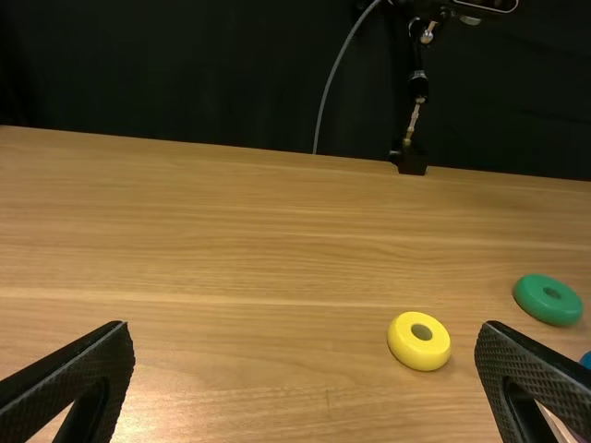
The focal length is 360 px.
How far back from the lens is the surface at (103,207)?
~39.8 centimetres
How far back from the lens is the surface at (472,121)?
~68.7 centimetres
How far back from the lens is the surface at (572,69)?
~65.7 centimetres
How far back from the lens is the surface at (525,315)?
~34.4 centimetres
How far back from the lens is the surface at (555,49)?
~63.5 centimetres
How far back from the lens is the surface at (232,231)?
~39.5 centimetres
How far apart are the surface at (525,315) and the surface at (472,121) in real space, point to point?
~45.8 centimetres
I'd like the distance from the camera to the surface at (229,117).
~63.2 centimetres
